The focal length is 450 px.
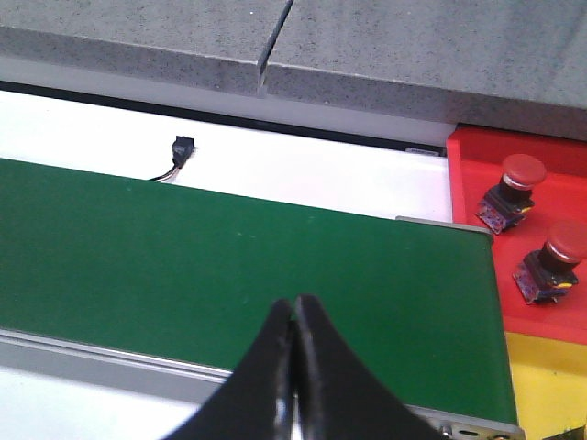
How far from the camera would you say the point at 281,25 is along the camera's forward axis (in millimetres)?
536

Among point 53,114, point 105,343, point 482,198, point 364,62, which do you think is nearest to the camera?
point 105,343

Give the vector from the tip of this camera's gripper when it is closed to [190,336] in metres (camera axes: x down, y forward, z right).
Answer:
(0.051, 0.180, -0.069)

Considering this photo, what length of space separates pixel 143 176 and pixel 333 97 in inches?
8.80

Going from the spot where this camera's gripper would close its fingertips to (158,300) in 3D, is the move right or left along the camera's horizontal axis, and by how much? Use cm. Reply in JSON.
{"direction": "left", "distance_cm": 9.5}

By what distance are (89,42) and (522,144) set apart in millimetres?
485

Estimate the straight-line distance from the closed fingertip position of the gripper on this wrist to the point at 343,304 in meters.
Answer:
0.206

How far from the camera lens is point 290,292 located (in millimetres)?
321

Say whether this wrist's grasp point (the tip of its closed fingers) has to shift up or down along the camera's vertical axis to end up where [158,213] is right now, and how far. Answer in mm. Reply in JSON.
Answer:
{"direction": "up", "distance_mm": 29}

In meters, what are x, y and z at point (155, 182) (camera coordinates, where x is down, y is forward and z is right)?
(-0.023, 0.384, -0.115)

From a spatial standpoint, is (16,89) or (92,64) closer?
(92,64)

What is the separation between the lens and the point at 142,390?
329 mm

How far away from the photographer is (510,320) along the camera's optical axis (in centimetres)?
35.5

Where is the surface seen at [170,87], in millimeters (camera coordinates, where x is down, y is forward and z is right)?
(-144, 536, -143)

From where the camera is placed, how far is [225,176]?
0.497 meters

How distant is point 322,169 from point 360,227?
6.38 inches

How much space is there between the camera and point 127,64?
51.1 cm

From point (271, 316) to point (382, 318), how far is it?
0.738ft

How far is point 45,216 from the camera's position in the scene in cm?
35.9

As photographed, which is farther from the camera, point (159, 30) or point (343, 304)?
point (159, 30)

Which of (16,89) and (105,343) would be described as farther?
(16,89)

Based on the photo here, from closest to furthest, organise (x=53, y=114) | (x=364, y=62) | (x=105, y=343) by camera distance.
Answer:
(x=105, y=343) → (x=364, y=62) → (x=53, y=114)

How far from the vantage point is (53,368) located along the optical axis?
0.326 meters

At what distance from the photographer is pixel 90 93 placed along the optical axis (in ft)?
1.873

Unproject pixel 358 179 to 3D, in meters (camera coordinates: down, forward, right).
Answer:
(-0.034, 0.501, 0.075)

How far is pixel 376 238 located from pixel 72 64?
410 millimetres

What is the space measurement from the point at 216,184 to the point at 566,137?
36.8 cm
